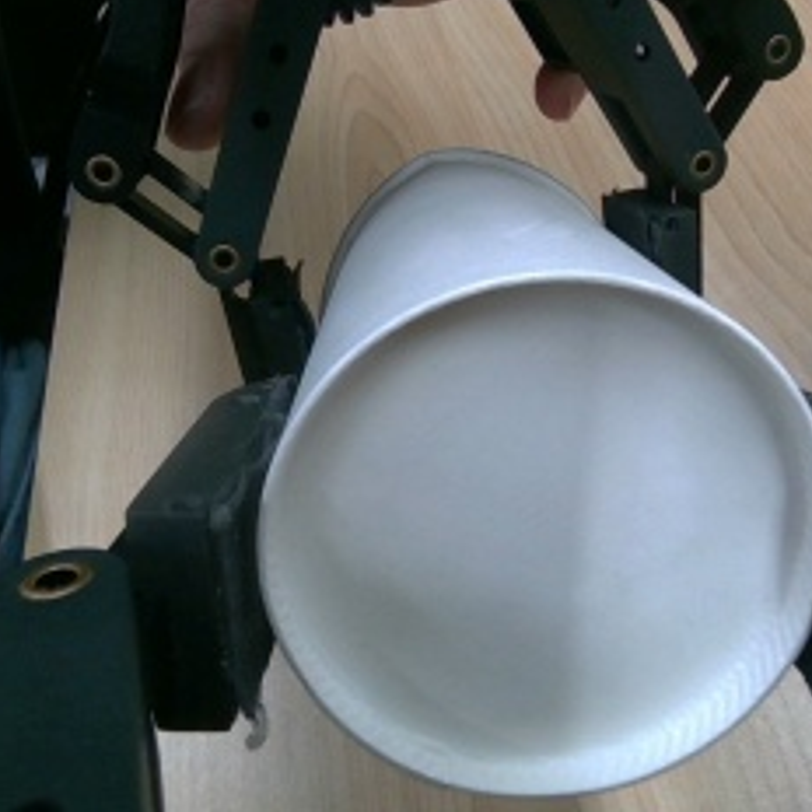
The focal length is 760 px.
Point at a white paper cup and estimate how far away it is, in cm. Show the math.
Pixel: (547, 502)
Edges: (347, 725), (689, 295)
Size in pixels = √((689 − 347)² + (725 − 295)²) = 549 px
True size ≈ 5.3 cm
Distance = focal length × true size / size in pixels = 760 × 5.3 / 549 = 7.3 cm
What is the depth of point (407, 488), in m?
0.073
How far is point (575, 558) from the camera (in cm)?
7.5
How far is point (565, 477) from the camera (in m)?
0.073
